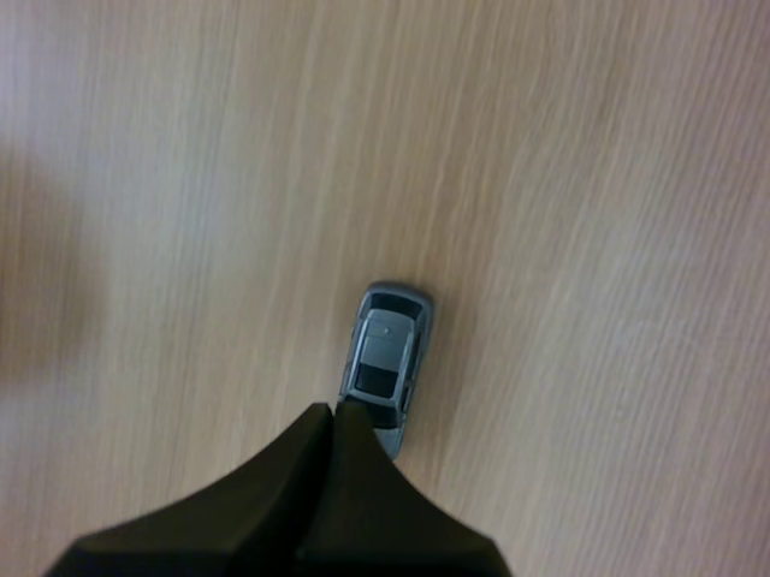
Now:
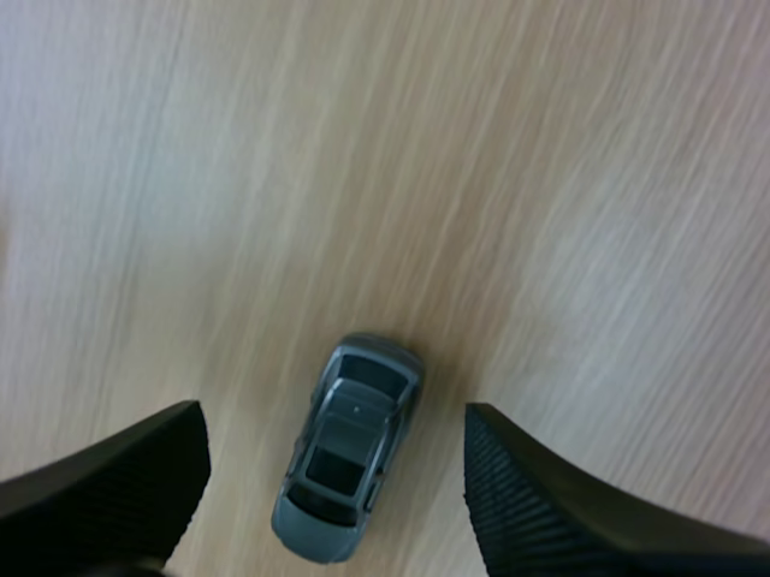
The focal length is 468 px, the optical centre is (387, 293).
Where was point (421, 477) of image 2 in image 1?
[444, 393]
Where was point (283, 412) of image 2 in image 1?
[331, 355]
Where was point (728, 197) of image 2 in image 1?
[639, 144]
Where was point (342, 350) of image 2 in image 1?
[371, 291]
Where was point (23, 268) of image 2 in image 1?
[124, 269]
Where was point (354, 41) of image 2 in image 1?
[353, 69]
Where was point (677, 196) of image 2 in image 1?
[602, 148]
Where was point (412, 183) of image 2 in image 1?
[407, 165]
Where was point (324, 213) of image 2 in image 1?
[345, 196]
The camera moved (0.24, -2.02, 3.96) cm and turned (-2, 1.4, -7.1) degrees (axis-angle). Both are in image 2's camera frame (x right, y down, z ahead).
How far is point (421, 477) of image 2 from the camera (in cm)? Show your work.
Same point in image 1: (444, 393)
Lens distortion: small
With the camera's turn undone = (444, 393) rotated by (2, -1.4, 7.1) degrees = (420, 381)
Shift in y = 381 - 477 = -96 px
Pixels from centre = 381 - 293 = 88 px
Depth = (focal length × move down - pixels from centre × move ahead) / shift = (468 × (-2.02) - 88 × 3.96) / (-96) = (-945.36 - 348.48) / (-96) = -1293.84 / (-96) = 13.5 cm
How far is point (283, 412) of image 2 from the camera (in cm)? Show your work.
Same point in image 1: (331, 355)
Lens distortion: small
With the camera's turn undone = (331, 355) rotated by (2, -1.4, 7.1) degrees = (313, 331)
Shift in y = 331 - 412 = -81 px
Pixels from centre = 331 - 293 = 38 px
Depth = (focal length × move down - pixels from centre × move ahead) / shift = (468 × (-2.02) - 38 × 3.96) / (-81) = (-945.36 - 150.48) / (-81) = -1095.84 / (-81) = 13.5 cm
